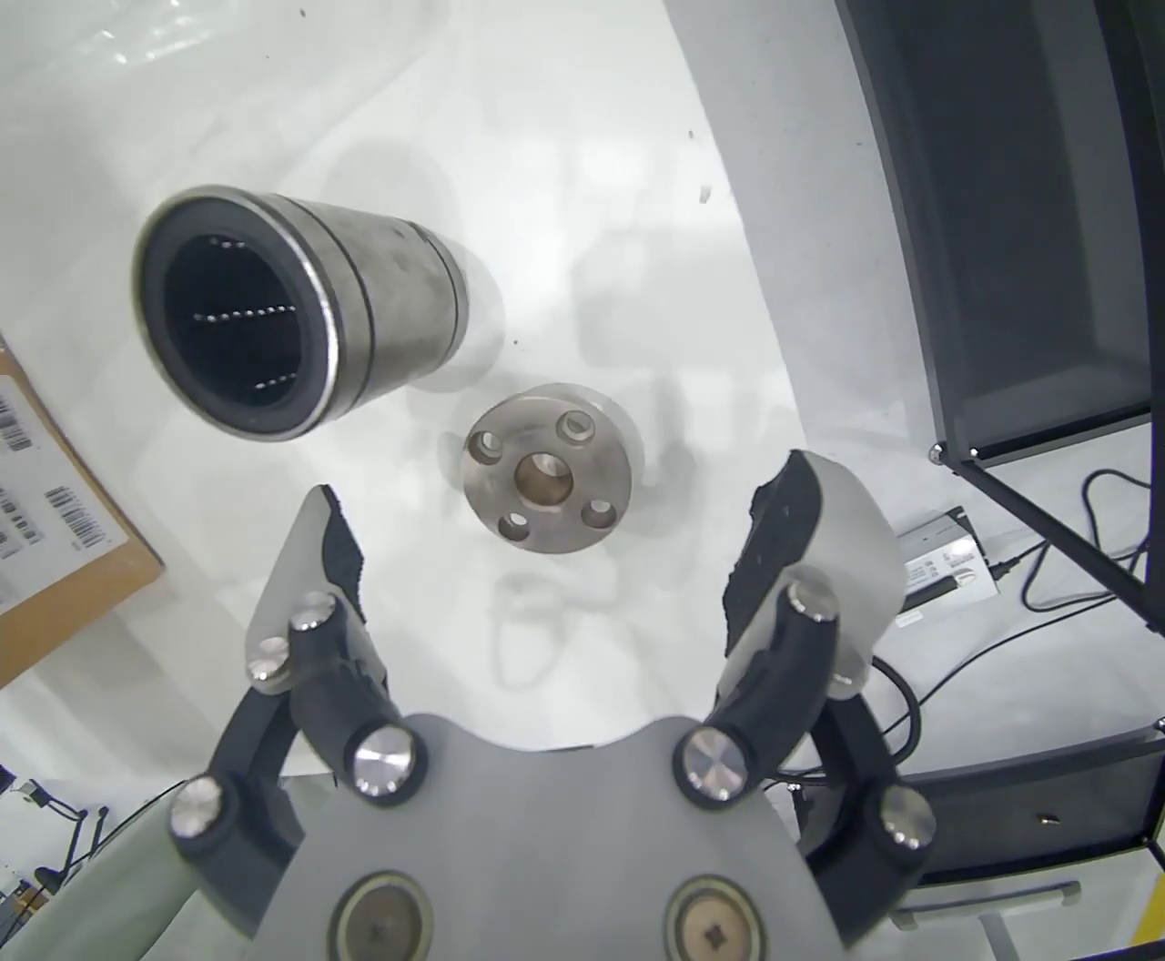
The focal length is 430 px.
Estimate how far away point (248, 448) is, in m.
0.183
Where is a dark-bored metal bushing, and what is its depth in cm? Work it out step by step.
Pixel: (349, 285)
Edges: (270, 440), (316, 204)
Apparent size = √((316 − 270)² + (440 − 204)²) = 240 px
Actual size ≈ 5.0 cm
Depth = focal length × actual size ÷ apparent size = 430 × 5.0 ÷ 240 = 9.0 cm
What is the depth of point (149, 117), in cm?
13.4
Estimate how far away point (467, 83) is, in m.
0.115
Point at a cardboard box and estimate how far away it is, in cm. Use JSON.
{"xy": [98, 569], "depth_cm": 19.5}
